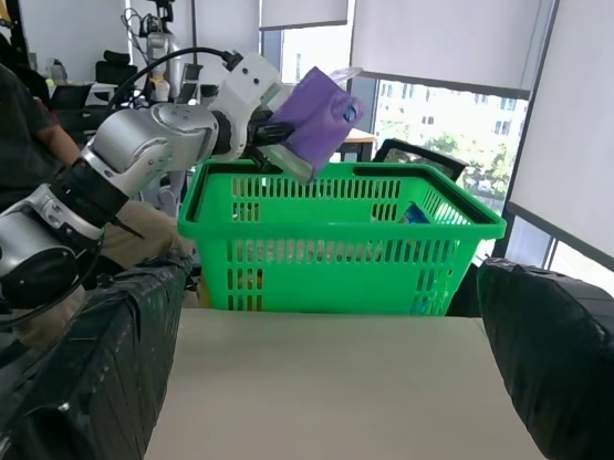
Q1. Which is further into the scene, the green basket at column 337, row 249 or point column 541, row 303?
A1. the green basket at column 337, row 249

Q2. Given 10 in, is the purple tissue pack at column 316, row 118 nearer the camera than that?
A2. no

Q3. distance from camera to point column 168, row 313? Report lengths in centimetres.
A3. 8.9 cm

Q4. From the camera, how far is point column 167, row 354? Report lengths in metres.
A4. 0.089 m

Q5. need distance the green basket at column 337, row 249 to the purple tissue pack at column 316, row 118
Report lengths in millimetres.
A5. 152 mm

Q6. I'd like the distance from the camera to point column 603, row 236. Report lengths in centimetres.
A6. 83.7 cm

